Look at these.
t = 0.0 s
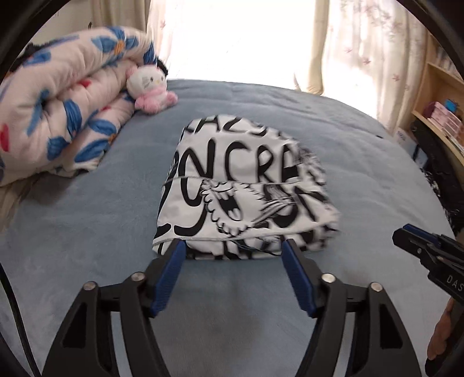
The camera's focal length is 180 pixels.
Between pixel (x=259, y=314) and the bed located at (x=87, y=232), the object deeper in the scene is the bed located at (x=87, y=232).
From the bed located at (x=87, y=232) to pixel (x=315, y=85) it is 49.7 in.
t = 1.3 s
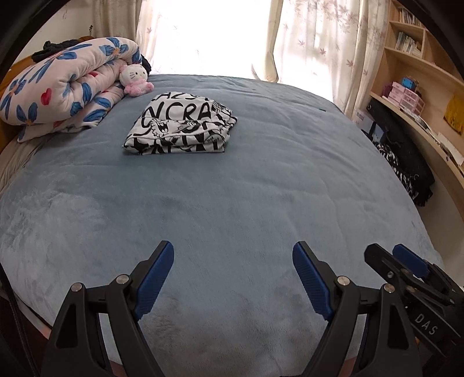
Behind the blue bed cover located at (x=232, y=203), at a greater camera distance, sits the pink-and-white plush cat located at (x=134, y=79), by 15.5 in.
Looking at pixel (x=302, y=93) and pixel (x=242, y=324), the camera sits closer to pixel (x=242, y=324).
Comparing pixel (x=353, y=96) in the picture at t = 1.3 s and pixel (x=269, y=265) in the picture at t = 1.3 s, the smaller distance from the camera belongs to pixel (x=269, y=265) in the picture at t = 1.3 s.
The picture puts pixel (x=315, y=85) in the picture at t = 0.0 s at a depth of 34.4 in.
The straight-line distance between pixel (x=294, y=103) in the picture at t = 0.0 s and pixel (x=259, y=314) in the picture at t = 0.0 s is 25.9 in.
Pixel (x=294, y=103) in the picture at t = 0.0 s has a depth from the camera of 22.4 in.
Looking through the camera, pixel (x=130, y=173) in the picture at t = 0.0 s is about 12.5 in away.
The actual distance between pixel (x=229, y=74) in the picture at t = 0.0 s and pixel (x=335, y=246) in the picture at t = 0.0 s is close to 43.0 in.
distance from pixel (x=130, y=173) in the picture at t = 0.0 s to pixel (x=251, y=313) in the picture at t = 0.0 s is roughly 12.7 in
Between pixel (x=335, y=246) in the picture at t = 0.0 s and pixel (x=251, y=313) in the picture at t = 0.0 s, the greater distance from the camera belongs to pixel (x=335, y=246) in the picture at t = 0.0 s.
